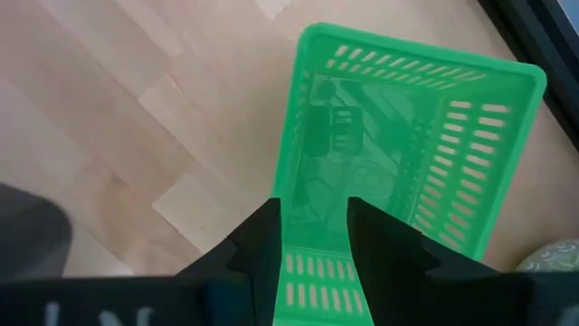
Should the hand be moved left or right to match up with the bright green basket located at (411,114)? right
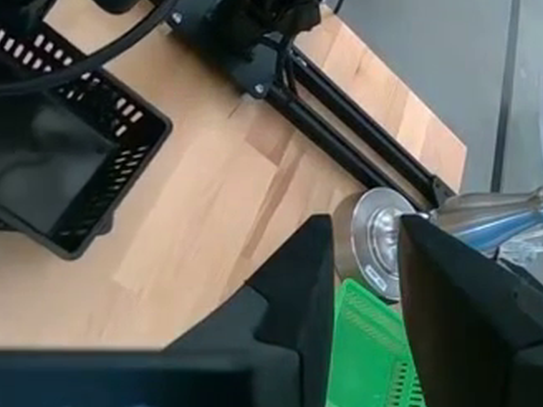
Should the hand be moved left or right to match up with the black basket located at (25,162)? left
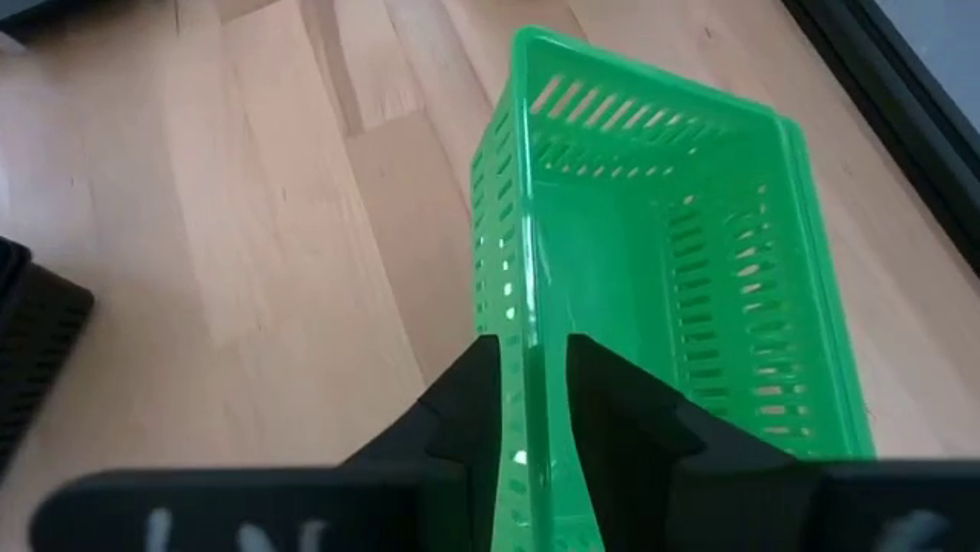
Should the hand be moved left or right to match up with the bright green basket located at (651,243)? right
